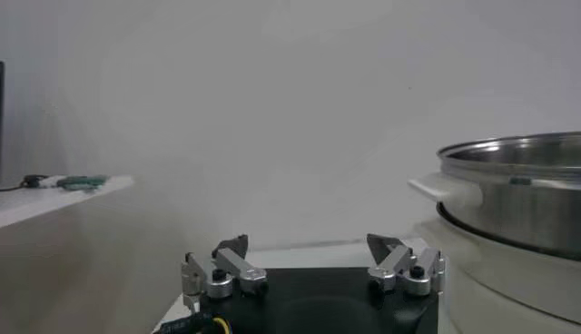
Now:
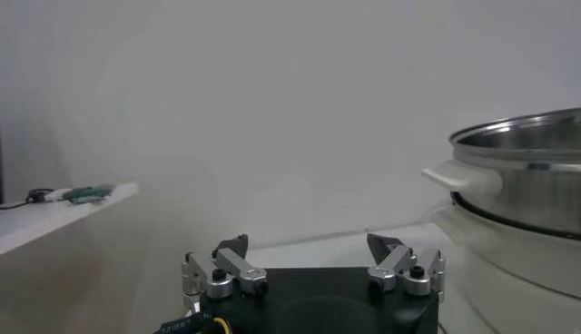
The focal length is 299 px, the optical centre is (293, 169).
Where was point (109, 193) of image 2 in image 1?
[102, 183]
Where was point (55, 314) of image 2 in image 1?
[39, 303]
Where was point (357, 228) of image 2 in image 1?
[348, 238]
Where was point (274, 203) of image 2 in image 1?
[266, 207]
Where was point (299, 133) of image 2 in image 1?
[296, 140]
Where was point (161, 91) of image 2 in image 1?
[164, 88]
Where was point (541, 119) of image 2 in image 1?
[528, 141]
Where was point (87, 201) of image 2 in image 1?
[80, 188]
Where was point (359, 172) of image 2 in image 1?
[352, 183]
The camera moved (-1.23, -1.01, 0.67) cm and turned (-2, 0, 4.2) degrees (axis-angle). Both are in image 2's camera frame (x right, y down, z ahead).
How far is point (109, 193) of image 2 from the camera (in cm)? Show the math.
Same point in image 1: (102, 183)
Lens distortion: small
Corrected for the turn = (102, 183) rotated by (2, 0, -4.2) degrees = (104, 186)
Parallax in y = 186 - 193 = -7 px, too small to triangulate
Depth by eye ~ 47.8 cm
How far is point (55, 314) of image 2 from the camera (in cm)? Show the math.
Same point in image 1: (39, 303)
Lens distortion: small
Corrected for the turn = (39, 303) rotated by (2, 0, -4.2) degrees = (53, 308)
Parallax in y = 308 - 314 = -6 px, too small to triangulate
Depth by eye ~ 74.7 cm
